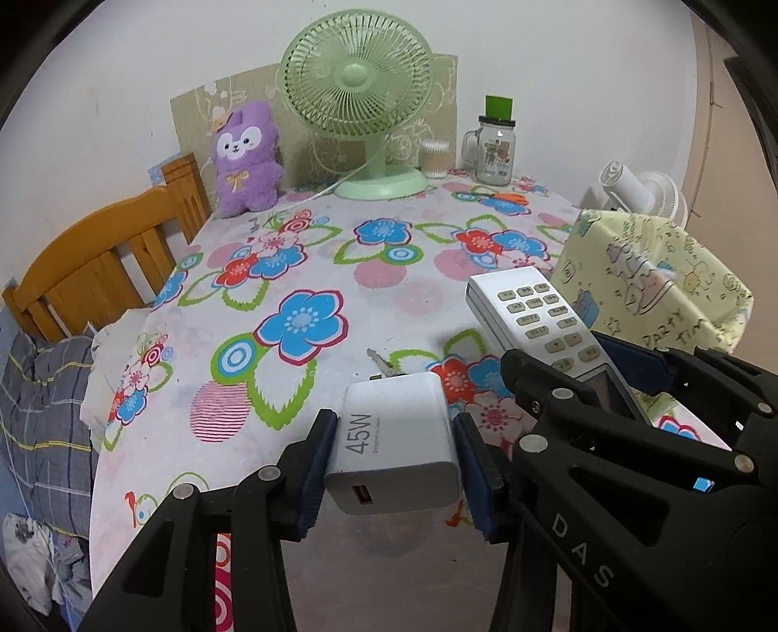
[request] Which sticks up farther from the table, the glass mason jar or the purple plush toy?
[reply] purple plush toy
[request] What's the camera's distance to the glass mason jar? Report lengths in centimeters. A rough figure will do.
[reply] 44
